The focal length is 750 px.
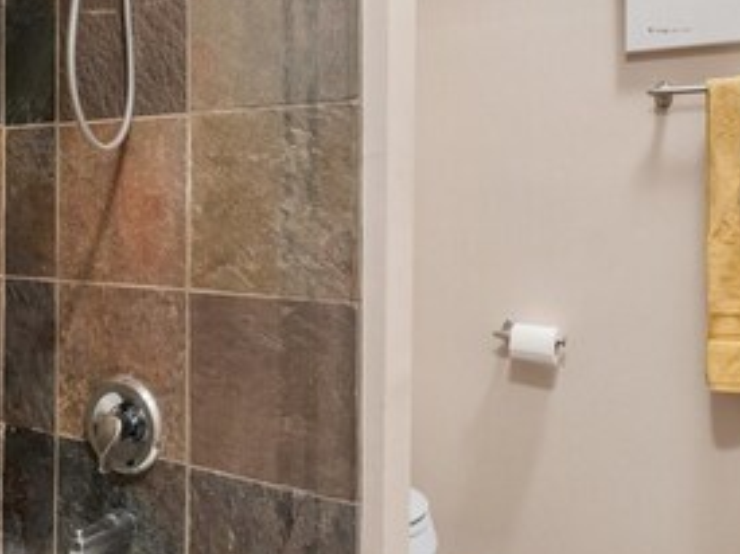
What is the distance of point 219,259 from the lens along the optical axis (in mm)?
1119

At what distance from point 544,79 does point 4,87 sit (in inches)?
59.3

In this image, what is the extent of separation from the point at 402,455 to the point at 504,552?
4.48 ft

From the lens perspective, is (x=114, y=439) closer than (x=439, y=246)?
Yes

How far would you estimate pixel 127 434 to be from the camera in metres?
1.17

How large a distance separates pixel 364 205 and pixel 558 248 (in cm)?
128

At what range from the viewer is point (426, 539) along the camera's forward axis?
1.90 m

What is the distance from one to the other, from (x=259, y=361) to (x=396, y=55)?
1.58ft

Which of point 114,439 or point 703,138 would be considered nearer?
point 114,439

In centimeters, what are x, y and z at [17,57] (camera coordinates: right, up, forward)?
(-63, 40, 122)

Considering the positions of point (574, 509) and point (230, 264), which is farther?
point (574, 509)

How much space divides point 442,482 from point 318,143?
5.25ft

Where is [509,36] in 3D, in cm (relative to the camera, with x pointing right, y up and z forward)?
(37, 69, 223)

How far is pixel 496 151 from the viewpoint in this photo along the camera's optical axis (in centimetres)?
228

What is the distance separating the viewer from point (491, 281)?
231cm

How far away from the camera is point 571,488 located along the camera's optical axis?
229 centimetres

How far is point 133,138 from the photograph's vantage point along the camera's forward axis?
1.15 meters

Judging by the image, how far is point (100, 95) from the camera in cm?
116

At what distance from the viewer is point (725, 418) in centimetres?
215

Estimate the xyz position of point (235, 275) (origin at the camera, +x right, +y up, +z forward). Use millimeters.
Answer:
(-206, 3, 1113)

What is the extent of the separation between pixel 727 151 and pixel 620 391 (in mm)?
658
